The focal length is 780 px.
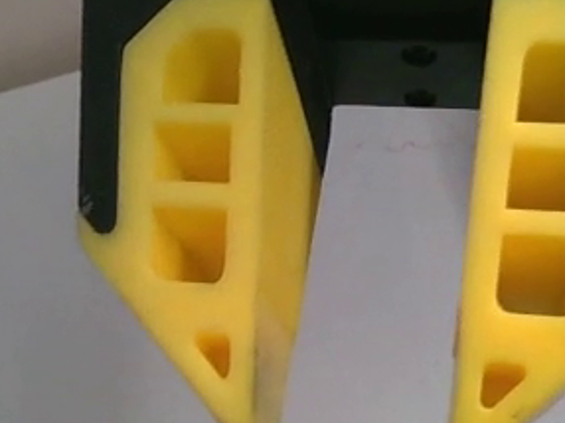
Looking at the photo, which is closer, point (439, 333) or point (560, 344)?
point (560, 344)

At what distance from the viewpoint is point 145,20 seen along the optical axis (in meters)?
0.108

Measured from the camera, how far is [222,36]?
0.349 ft

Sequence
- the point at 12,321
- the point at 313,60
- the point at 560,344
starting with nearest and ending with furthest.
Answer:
the point at 560,344, the point at 313,60, the point at 12,321

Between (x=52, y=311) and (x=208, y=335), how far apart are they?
0.527 m

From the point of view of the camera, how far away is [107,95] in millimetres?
107

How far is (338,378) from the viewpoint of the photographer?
50.8cm

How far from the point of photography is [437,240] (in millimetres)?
552

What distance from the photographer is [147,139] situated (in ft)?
0.346

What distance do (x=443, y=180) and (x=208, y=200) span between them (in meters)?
0.495

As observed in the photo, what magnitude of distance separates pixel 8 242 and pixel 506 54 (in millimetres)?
614

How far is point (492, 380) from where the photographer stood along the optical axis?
0.097 meters

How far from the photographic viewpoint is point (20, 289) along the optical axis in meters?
0.619

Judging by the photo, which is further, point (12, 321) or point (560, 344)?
point (12, 321)

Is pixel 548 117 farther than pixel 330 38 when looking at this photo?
No

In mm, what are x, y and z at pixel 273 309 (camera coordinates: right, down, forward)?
(-1, 14, 113)

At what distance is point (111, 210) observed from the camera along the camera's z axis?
0.347ft

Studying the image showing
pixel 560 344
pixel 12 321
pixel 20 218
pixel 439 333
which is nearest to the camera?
pixel 560 344

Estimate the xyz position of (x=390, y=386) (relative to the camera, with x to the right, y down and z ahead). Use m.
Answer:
(0.070, 0.114, 0.496)

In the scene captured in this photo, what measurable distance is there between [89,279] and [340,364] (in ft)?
0.709

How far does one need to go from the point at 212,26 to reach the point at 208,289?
35 millimetres

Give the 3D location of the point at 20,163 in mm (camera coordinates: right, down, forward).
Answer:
(-233, -42, 703)

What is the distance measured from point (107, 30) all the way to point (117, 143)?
16mm
